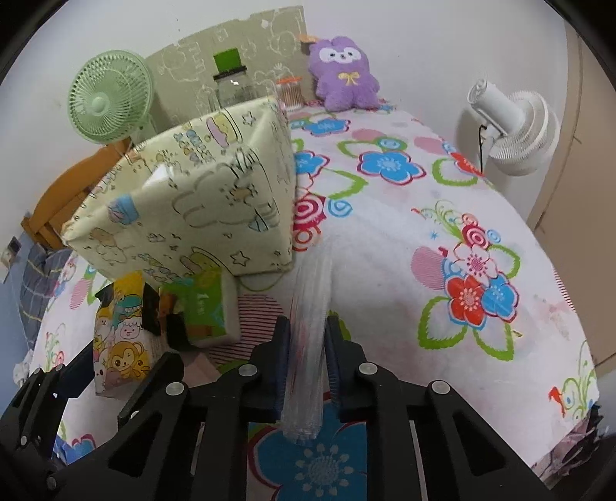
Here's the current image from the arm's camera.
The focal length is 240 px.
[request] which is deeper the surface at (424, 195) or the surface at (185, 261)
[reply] The surface at (424, 195)
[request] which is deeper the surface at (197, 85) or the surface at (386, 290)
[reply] The surface at (197, 85)
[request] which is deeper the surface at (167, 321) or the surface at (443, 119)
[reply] The surface at (443, 119)
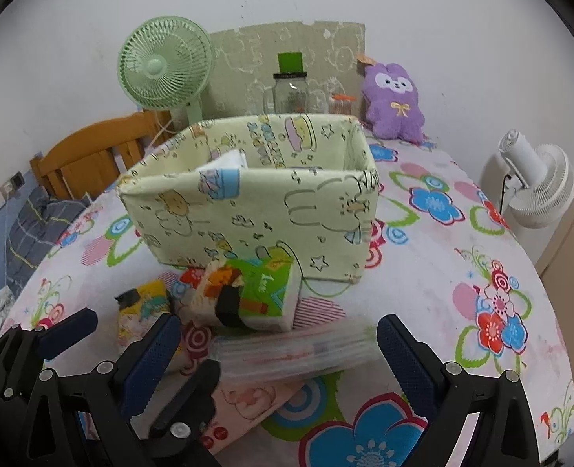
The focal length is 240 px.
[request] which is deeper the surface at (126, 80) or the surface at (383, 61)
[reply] The surface at (383, 61)
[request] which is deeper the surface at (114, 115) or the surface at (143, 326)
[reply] The surface at (114, 115)
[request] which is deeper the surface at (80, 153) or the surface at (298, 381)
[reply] The surface at (80, 153)
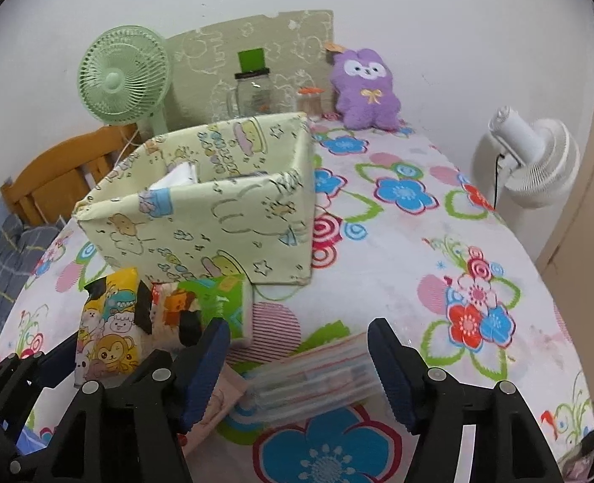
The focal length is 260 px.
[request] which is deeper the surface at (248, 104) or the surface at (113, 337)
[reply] The surface at (248, 104)
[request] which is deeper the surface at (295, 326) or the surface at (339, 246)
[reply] The surface at (339, 246)
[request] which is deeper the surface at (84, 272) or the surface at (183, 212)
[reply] The surface at (84, 272)
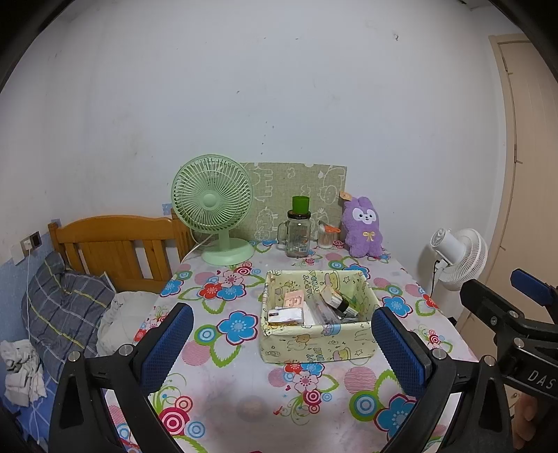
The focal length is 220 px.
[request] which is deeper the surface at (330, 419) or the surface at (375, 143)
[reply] The surface at (375, 143)
